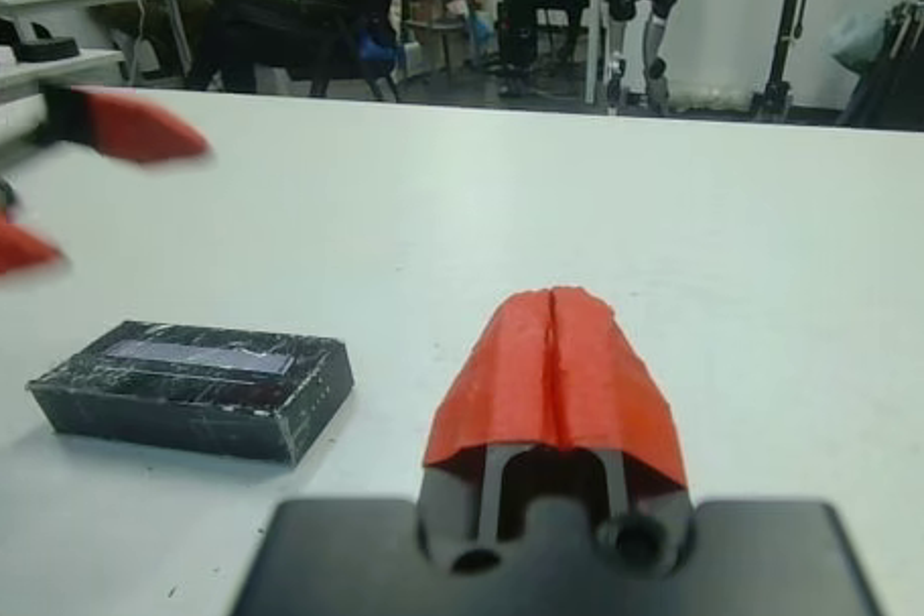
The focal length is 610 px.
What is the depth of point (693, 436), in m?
0.257
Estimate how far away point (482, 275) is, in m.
0.373
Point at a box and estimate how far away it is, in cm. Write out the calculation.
Position in the image: (181, 387)
Edge pixels: (42, 376), (339, 403)
Size in pixels = sqrt((339 - 42)**2 + (403 - 376)**2) = 298 px
Actual size ~ 11.9 cm
Distance = focal length * actual size / size in pixels = 610 * 11.9 / 298 = 24.4 cm
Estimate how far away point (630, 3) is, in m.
2.898
